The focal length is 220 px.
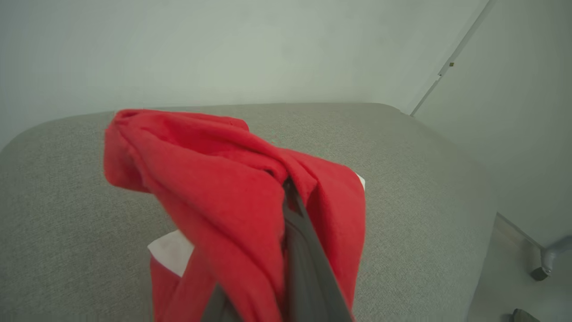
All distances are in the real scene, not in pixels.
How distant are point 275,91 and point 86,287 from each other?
462 millimetres

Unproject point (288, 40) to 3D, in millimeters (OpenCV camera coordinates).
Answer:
(3, -269, 424)

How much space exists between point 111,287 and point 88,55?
1.087 feet

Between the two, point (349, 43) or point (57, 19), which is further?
point (349, 43)

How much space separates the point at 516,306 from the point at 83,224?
4.036ft

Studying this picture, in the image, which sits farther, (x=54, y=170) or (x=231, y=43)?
(x=231, y=43)

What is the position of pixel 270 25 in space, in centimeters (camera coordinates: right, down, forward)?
(-2.9, -27.5, 38.8)

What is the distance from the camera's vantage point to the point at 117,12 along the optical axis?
278 mm

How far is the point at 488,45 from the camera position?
0.771 meters

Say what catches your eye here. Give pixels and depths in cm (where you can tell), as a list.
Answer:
- red garment [214, 188]
- seat [446, 201]: 38.1 cm

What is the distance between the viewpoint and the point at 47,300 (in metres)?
0.136

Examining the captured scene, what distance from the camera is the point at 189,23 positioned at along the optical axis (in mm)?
328

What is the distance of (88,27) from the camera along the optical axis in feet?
0.898

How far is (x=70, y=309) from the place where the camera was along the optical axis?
0.135 m

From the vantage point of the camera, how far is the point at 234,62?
0.407 meters

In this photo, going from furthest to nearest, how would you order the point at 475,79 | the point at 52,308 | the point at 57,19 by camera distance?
1. the point at 475,79
2. the point at 57,19
3. the point at 52,308

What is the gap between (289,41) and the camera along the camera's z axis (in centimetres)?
42.6

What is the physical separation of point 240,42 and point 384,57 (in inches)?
15.70
